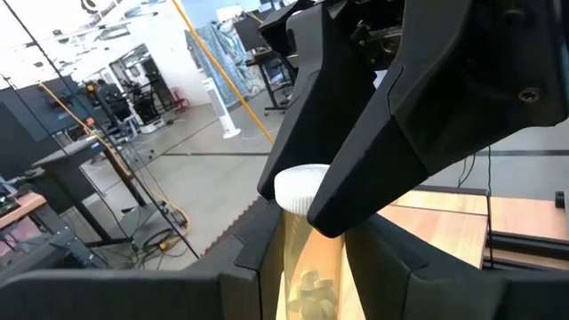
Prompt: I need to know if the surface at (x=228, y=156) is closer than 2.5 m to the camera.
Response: No.

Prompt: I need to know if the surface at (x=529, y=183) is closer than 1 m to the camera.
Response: No.

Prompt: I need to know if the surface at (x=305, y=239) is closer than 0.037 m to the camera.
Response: No.

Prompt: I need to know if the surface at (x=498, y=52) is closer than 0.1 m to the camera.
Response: Yes.

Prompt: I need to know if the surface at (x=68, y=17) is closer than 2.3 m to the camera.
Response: No.

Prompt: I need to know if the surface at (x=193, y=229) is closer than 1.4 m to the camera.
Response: No.

